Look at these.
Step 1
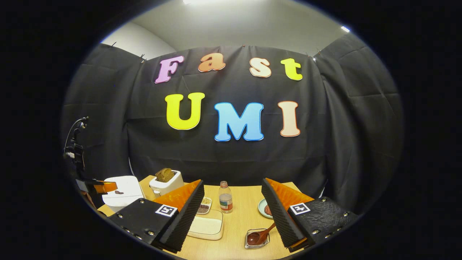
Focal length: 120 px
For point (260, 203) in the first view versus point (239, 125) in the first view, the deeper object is point (239, 125) in the first view.
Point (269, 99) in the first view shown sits 32.7 in from the camera.
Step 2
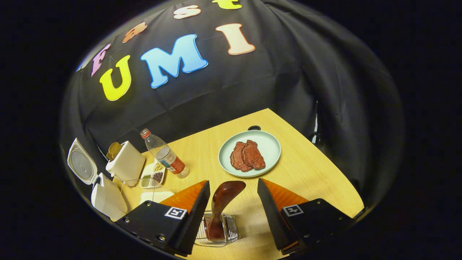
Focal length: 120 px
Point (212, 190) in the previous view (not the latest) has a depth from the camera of 26.6 in.
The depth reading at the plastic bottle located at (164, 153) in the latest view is 12.1 in.
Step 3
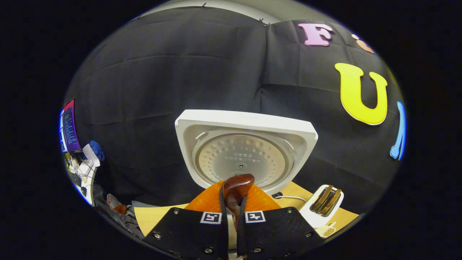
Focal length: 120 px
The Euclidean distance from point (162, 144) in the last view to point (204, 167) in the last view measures 25.1 in.
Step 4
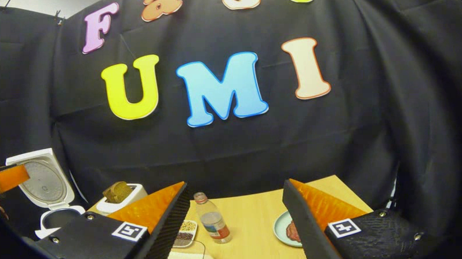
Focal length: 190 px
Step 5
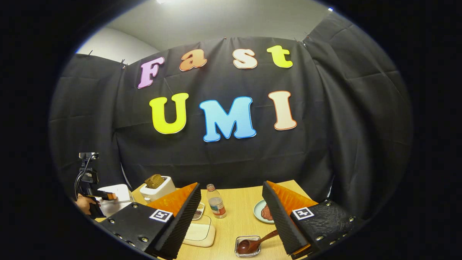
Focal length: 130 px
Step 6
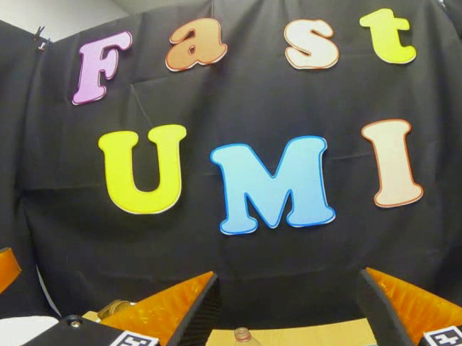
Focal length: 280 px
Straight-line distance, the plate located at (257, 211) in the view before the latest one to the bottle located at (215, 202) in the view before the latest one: 8.2 in.
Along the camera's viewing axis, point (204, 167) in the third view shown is 8.7 in out.
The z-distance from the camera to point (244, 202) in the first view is 21.6 in.
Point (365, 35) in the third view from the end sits 25.7 in from the camera.
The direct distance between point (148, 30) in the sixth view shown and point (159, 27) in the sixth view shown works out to 2.0 in.
